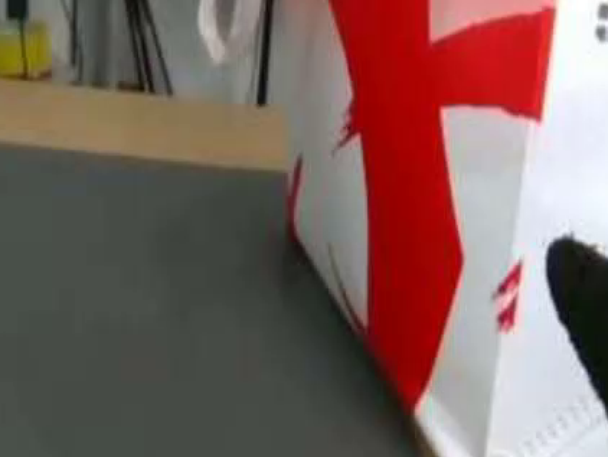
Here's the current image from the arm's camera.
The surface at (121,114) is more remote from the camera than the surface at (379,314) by 15.9 in.
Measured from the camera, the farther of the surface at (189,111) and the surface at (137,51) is the surface at (137,51).
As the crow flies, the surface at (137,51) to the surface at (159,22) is 7.2 in.
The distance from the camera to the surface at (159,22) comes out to 111.3 in.
